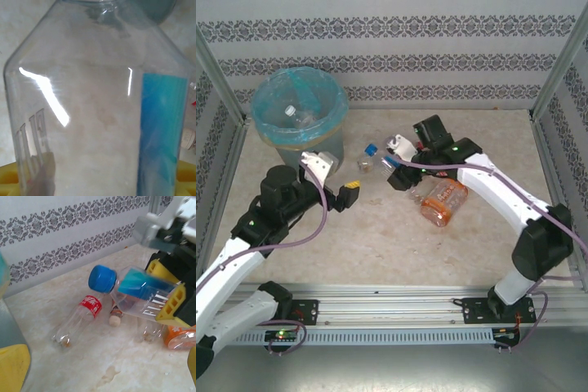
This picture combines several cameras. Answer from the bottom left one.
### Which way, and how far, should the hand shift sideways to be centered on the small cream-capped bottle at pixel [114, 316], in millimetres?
16 to the right

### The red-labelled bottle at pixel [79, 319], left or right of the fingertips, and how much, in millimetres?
76 to the left

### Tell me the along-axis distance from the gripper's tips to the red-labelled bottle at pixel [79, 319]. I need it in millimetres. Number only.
283

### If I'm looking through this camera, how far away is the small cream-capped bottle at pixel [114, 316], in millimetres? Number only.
451

